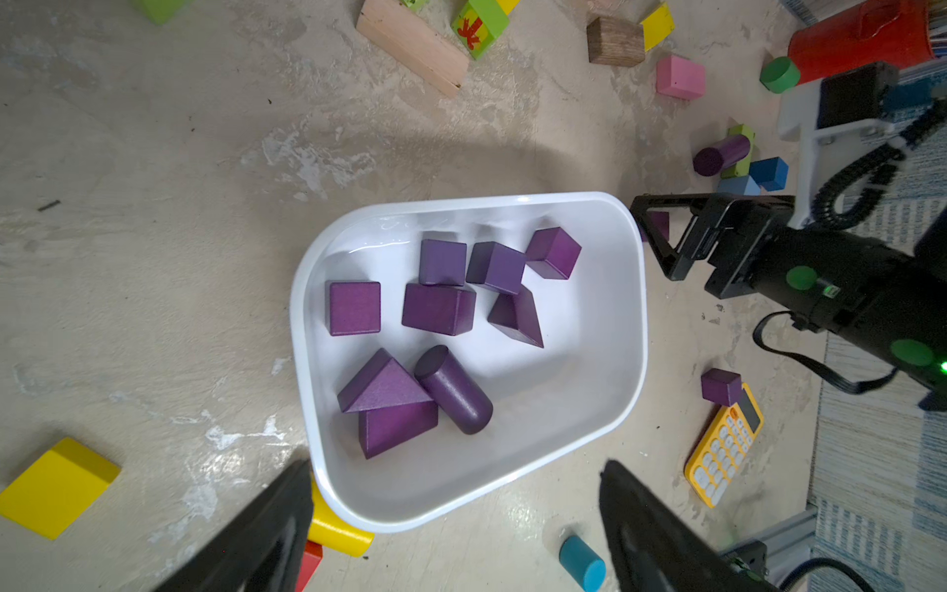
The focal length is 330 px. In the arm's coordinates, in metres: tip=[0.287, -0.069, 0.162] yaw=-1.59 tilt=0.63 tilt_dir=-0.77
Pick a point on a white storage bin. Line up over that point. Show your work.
White storage bin: pixel (603, 369)
Going straight down, the gripper lands at: (369, 368)
Gap right in the image: about 0.197 m
Gap up in the image: about -0.022 m
Image right, in the arm's axes = (cos(yaw), sin(yaw)) = (cos(-1.59), sin(-1.59)) = (-0.019, -1.000)
Image up, in the arm's axes = (-sin(yaw), cos(yaw)) = (1.000, -0.019)
Move = gap right * image right + gap up * image up = 0.197 * (-0.019, -1.000) + (-0.022) * (1.000, -0.019) = (-0.026, -0.197) m
New position = tip + move = (0.287, -0.069) + (-0.026, -0.197) = (0.261, -0.266) m
Length of the move = sqrt((-0.026)^2 + (-0.197)^2) = 0.199 m
Lined up before moving (within 0.02 m)? 0.199 >= 0.02, so no
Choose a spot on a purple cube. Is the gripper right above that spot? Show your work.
Purple cube: pixel (721, 388)
Going straight down, the gripper lands at: (369, 368)
Gap right in the image: about 0.412 m
Gap up in the image: about -0.071 m
Image right, in the arm's axes = (cos(yaw), sin(yaw)) = (cos(-1.59), sin(-1.59)) = (-0.019, -1.000)
Image up, in the arm's axes = (-sin(yaw), cos(yaw)) = (1.000, -0.019)
Move = gap right * image right + gap up * image up = 0.412 * (-0.019, -1.000) + (-0.071) * (1.000, -0.019) = (-0.079, -0.411) m
New position = tip + move = (0.287, -0.069) + (-0.079, -0.411) = (0.208, -0.480) m
Length of the move = sqrt((-0.079)^2 + (-0.411)^2) = 0.419 m
Lined up (within 0.02 m)? 0.419 >= 0.02, so no
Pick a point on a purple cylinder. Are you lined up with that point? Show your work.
Purple cylinder: pixel (721, 153)
Going straight down, the gripper lands at: (369, 368)
Gap right in the image: about 0.371 m
Gap up in the image: about 0.176 m
Image right, in the arm's axes = (cos(yaw), sin(yaw)) = (cos(-1.59), sin(-1.59)) = (-0.019, -1.000)
Image up, in the arm's axes = (-sin(yaw), cos(yaw)) = (1.000, -0.019)
Move = gap right * image right + gap up * image up = 0.371 * (-0.019, -1.000) + 0.176 * (1.000, -0.019) = (0.169, -0.374) m
New position = tip + move = (0.287, -0.069) + (0.169, -0.374) = (0.456, -0.443) m
Length of the move = sqrt(0.169^2 + (-0.374)^2) = 0.410 m
Lined up (within 0.02 m)? 0.410 >= 0.02, so no
